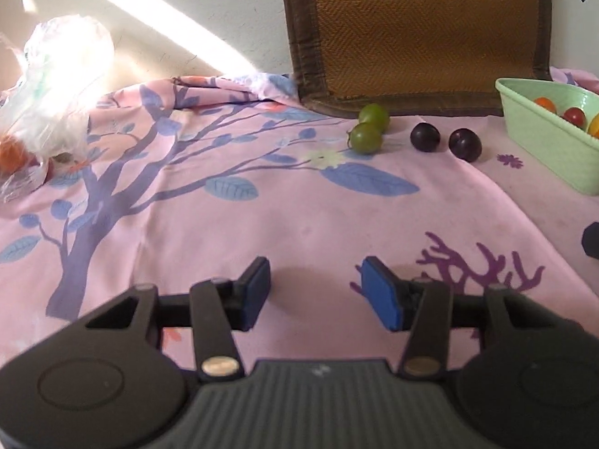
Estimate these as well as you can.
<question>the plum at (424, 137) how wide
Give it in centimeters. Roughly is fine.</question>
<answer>3 cm</answer>
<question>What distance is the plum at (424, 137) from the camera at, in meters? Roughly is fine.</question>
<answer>0.28 m</answer>
